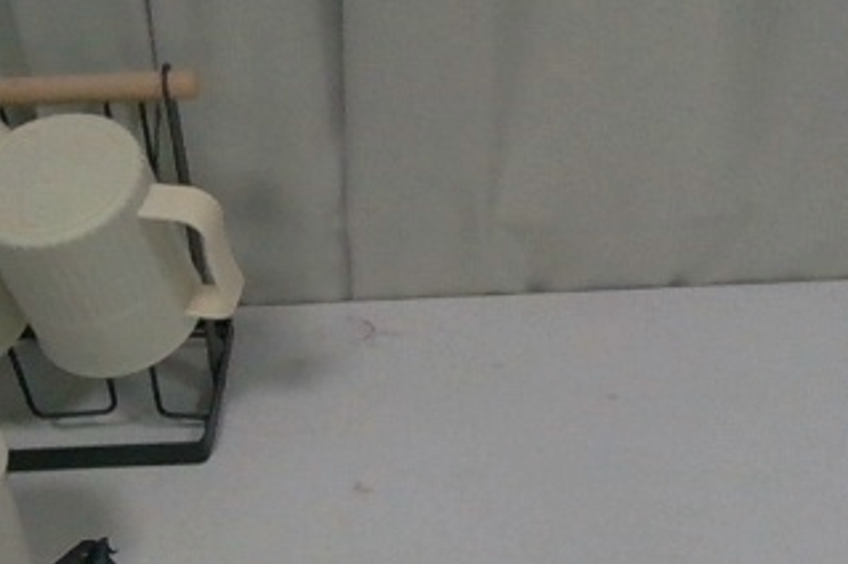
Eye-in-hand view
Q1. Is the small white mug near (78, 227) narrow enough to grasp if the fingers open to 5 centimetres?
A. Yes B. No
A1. B

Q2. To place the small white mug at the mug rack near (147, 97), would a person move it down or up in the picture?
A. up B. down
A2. A

